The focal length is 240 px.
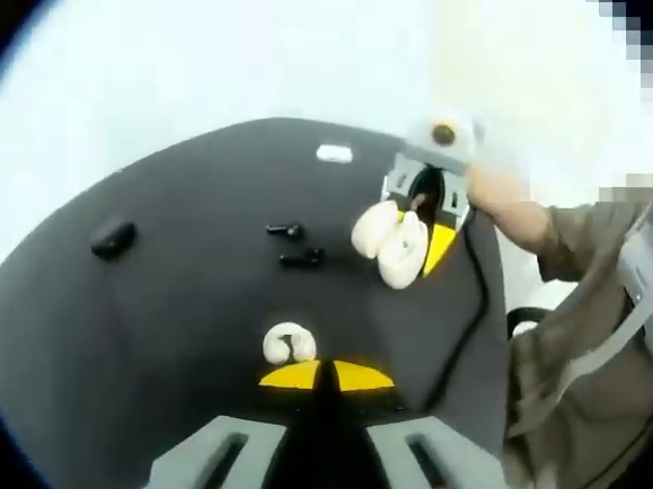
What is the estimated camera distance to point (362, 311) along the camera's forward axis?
0.152 m

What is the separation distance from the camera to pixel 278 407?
65 mm

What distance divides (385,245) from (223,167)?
28.9 cm

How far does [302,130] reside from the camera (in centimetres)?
57.5

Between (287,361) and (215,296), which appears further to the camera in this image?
(215,296)

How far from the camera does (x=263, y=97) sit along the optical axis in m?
0.683

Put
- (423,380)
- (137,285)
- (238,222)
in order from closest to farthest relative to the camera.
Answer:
(423,380), (137,285), (238,222)

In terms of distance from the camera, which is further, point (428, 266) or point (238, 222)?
point (238, 222)

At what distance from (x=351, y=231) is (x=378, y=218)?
5.5 centimetres

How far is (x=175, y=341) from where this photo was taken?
11.7cm

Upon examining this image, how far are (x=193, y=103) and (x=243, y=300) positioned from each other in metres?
0.591

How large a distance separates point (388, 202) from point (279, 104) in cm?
78.3

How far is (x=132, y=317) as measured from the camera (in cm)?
12.2

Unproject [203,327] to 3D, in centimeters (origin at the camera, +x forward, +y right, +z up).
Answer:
(12.9, -7.7, -5.1)

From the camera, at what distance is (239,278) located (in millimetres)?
165

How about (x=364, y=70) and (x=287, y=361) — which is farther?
(x=364, y=70)

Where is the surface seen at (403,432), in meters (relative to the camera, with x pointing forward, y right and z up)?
(0.049, 0.021, -0.052)

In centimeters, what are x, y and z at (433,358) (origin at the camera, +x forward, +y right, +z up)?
(12.5, 6.7, -7.1)

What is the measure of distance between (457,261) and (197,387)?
22.9 centimetres

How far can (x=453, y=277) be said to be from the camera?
0.605ft

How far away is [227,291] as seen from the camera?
15.4 centimetres

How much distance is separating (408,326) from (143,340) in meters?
0.177

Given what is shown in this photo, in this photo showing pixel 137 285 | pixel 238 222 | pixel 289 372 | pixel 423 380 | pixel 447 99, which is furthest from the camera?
pixel 447 99
